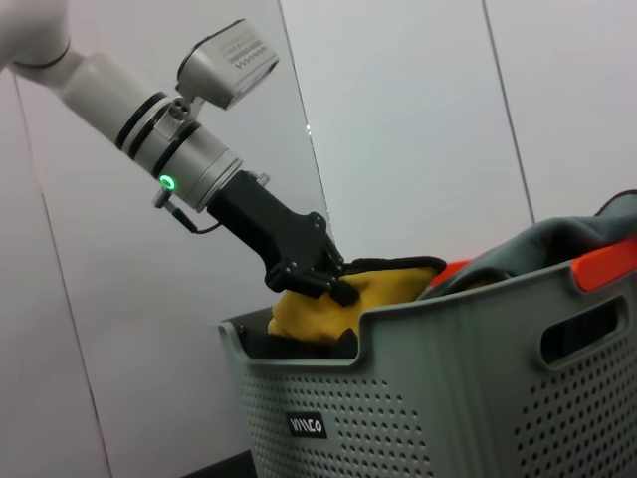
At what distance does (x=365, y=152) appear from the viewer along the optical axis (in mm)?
828

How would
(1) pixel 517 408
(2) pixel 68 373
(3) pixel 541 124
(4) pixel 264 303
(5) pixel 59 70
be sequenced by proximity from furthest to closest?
(4) pixel 264 303 → (2) pixel 68 373 → (3) pixel 541 124 → (5) pixel 59 70 → (1) pixel 517 408

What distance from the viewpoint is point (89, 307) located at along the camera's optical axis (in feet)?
2.515

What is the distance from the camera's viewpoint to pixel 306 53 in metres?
0.913

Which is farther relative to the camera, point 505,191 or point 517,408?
point 505,191

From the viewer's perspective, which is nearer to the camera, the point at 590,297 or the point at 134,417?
the point at 590,297

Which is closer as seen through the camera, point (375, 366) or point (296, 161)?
point (375, 366)

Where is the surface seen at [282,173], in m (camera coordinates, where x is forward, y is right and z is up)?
(0.923, -0.066, 0.103)

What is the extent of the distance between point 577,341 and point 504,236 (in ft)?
0.730

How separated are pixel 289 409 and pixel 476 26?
42.3 cm

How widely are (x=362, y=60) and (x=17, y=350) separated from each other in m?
0.560

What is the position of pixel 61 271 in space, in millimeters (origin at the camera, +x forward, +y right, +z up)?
(756, -328, -38)

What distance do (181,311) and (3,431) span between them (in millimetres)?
247

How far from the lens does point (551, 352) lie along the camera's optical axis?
41.5cm

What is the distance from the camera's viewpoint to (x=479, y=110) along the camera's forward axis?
63.9cm

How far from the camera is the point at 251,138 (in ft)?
2.969

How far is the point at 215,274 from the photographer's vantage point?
2.788 feet

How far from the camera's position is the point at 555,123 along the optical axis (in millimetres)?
562

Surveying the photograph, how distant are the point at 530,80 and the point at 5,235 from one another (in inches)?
24.19

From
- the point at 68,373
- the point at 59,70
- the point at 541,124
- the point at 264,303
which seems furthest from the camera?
the point at 264,303

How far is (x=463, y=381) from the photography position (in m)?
0.378

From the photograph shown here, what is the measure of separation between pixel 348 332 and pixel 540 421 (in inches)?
5.63

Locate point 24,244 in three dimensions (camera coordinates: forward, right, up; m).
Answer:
(0.738, -0.364, -0.004)
